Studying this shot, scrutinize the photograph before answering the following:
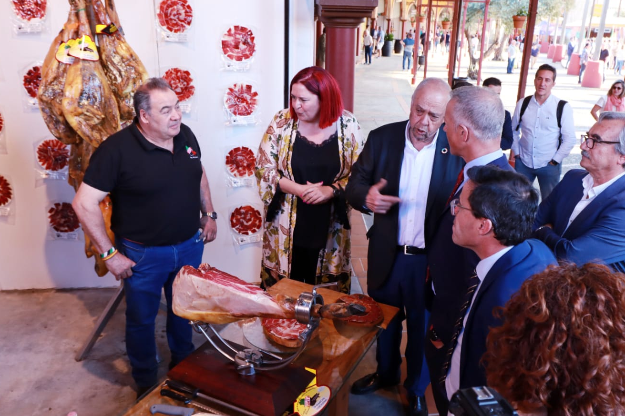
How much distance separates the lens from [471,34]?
29193mm

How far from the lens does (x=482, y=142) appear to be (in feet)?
7.18

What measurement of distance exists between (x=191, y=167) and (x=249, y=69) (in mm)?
1395

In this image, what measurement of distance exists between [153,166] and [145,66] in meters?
1.54

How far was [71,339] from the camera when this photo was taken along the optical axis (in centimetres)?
375

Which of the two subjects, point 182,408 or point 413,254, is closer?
point 182,408

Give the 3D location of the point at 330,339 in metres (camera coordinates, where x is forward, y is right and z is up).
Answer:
(2.12, 0.08, -0.55)

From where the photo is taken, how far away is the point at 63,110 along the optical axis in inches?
115

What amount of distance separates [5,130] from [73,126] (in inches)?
57.0

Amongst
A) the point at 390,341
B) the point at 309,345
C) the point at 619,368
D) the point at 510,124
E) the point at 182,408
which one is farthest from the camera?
the point at 510,124

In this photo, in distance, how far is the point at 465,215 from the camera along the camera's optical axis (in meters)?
1.81

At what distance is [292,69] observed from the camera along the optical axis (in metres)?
4.00

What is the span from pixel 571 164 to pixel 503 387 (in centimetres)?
811

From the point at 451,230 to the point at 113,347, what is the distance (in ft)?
8.67

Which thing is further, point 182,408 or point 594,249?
point 594,249

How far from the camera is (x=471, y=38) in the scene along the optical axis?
2095 centimetres

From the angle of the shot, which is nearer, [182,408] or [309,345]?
[182,408]

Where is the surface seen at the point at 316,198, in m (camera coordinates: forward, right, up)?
(2.85, 0.02, 0.05)

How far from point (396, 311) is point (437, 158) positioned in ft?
2.65

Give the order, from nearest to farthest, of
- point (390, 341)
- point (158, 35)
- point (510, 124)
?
point (390, 341) < point (158, 35) < point (510, 124)

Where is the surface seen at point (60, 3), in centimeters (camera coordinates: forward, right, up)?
(372, -184, 150)

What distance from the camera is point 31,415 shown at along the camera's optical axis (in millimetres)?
3005

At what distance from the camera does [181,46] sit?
3834mm
